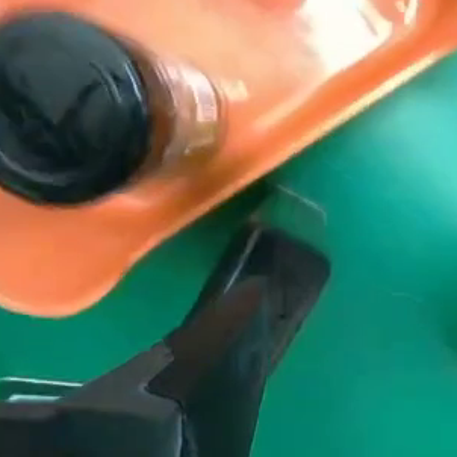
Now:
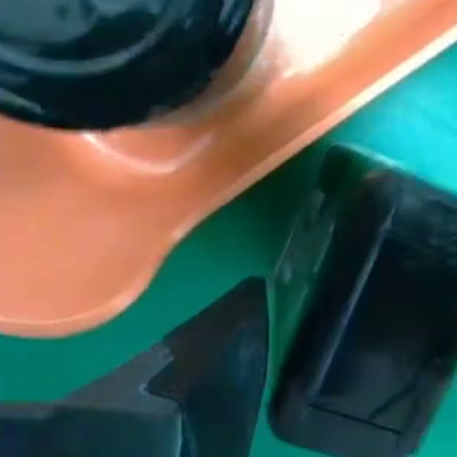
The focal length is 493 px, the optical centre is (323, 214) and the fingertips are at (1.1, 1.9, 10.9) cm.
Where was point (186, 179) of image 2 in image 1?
[157, 217]
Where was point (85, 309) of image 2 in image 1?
[69, 301]
